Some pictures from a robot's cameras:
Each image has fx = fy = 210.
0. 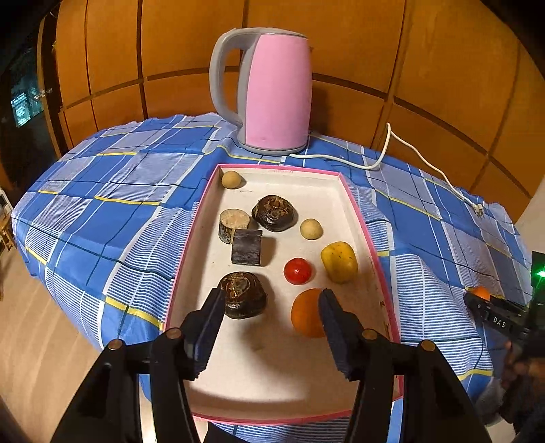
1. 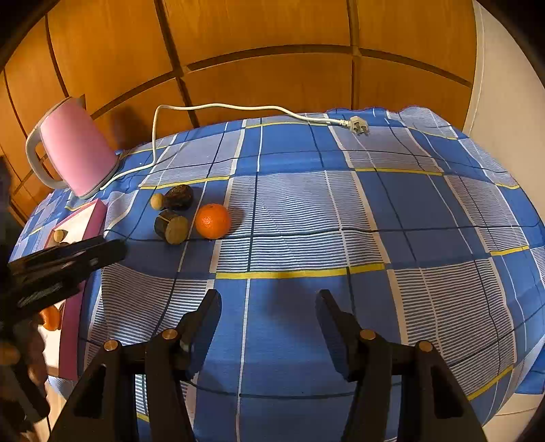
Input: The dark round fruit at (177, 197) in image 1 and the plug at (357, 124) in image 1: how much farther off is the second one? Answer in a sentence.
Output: The additional distance from the camera to the plug at (357, 124) in image 1, beyond the dark round fruit at (177, 197) in image 1, is 6.4 centimeters.
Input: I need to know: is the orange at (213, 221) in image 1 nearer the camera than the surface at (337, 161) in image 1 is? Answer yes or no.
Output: Yes
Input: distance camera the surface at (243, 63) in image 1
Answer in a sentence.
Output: The surface at (243, 63) in image 1 is at a depth of 32.9 centimeters.
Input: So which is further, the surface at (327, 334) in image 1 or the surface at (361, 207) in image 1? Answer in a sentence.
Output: Measured from the camera, the farther of the surface at (327, 334) in image 1 and the surface at (361, 207) in image 1 is the surface at (361, 207) in image 1.
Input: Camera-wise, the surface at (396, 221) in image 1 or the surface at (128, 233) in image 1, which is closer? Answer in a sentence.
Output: Of the surface at (396, 221) in image 1 and the surface at (128, 233) in image 1, the shallower in depth is the surface at (396, 221) in image 1.
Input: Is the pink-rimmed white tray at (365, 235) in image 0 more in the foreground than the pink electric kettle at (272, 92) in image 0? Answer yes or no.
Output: Yes
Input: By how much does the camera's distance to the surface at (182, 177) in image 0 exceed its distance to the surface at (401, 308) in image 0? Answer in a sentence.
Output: The surface at (182, 177) in image 0 is farther from the camera than the surface at (401, 308) in image 0 by 13.0 centimeters.
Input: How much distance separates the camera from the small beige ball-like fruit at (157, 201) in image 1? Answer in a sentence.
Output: The small beige ball-like fruit at (157, 201) in image 1 has a depth from the camera of 26.0 centimeters.
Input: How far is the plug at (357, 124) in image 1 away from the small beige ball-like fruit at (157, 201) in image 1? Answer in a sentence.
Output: The 3D distance between the plug at (357, 124) in image 1 and the small beige ball-like fruit at (157, 201) in image 1 comes to 36.3 centimeters.
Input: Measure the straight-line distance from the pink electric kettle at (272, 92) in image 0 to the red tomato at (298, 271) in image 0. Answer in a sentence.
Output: The pink electric kettle at (272, 92) in image 0 and the red tomato at (298, 271) in image 0 are 29.0 centimeters apart.
